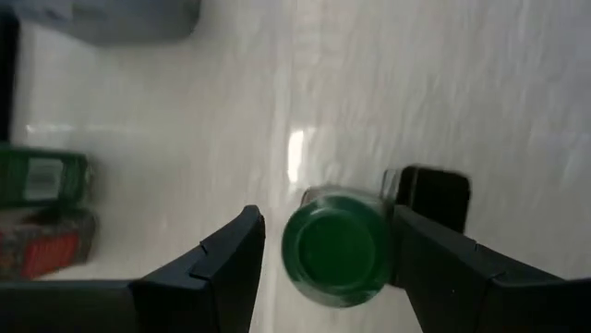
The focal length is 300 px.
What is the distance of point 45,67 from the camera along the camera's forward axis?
27.1 centimetres

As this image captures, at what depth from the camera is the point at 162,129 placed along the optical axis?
0.249m

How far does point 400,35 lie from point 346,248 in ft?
0.575

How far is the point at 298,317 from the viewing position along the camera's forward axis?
0.739 feet

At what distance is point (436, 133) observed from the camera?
212 mm

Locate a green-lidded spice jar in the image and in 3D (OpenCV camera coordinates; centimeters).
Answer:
(334,254), at (1.4, 3.2, 11.3)

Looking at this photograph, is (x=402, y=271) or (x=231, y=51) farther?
(x=231, y=51)

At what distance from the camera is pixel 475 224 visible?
0.206 metres

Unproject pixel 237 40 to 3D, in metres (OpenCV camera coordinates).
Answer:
(-0.049, -0.104, 0.240)

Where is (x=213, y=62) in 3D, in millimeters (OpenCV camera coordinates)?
(-69, -87, 243)

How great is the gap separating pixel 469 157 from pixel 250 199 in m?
0.162

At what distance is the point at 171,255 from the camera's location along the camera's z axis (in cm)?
24.5

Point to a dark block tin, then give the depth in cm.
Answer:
(434, 193), 13.3 cm

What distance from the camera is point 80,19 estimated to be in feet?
0.684

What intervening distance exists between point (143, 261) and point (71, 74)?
0.589 feet

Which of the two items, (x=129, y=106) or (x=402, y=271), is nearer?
(x=402, y=271)

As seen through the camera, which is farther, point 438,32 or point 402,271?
point 438,32

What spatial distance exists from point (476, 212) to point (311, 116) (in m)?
0.135

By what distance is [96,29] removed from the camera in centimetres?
22.3
